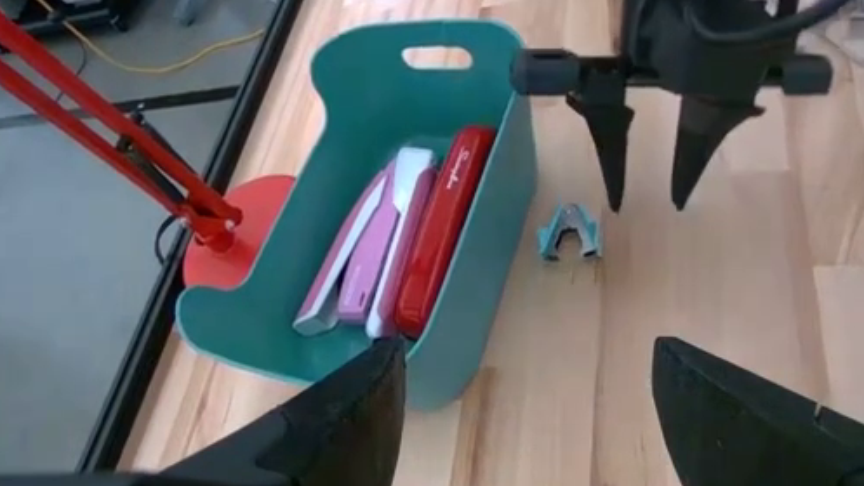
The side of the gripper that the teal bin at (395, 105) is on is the left.
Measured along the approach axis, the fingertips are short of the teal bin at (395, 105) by 0.405 m.
